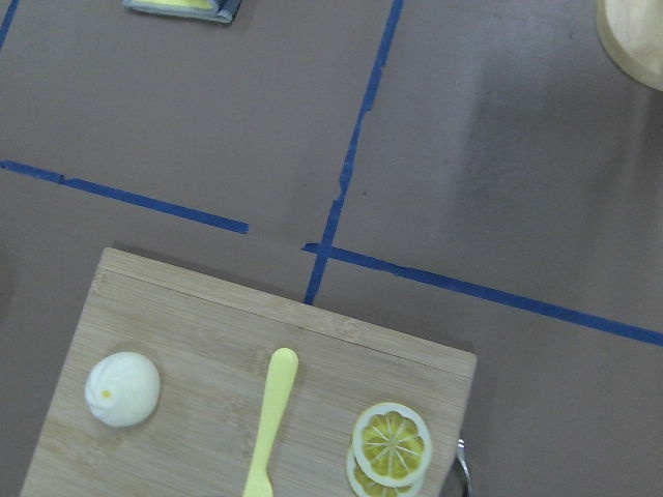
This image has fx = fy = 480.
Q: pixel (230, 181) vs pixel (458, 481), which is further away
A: Pixel (230, 181).
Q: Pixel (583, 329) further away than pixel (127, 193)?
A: No.
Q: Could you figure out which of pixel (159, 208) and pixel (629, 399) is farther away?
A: Pixel (159, 208).
